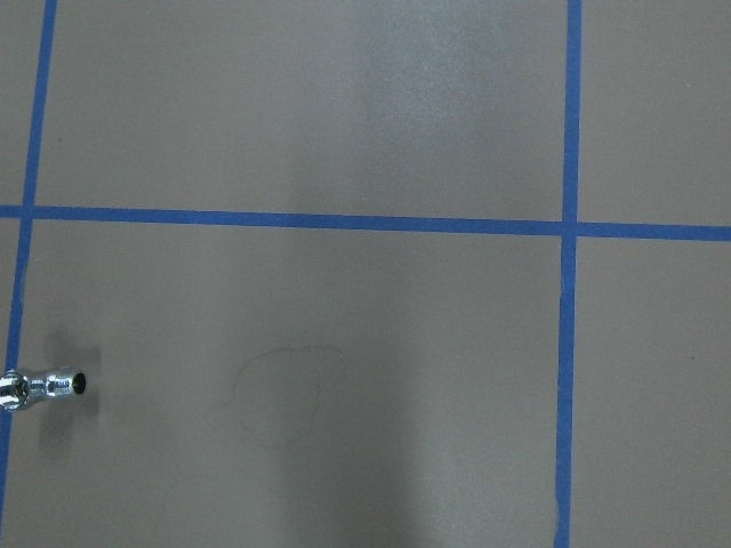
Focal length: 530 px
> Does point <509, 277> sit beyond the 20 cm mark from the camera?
Yes.
